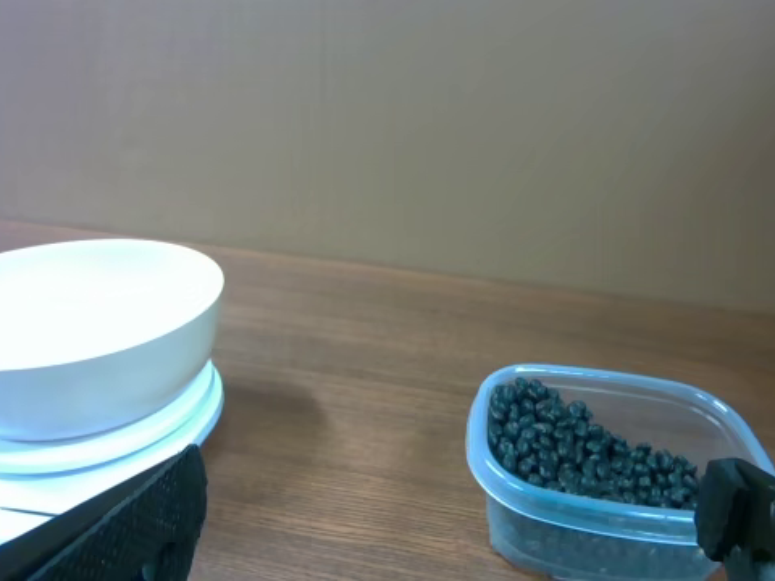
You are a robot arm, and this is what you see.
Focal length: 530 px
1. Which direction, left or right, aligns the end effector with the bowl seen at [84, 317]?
Should be left.
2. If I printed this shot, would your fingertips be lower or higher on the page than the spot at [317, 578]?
In the shot, the fingertips appear higher than the spot at [317, 578].
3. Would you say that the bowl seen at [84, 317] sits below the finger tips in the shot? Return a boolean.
False.
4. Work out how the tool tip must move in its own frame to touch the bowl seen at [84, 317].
Shift 10.7 in left, 4.0 in down and 10.1 in forward.
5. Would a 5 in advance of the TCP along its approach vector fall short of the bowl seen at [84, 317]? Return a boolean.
True
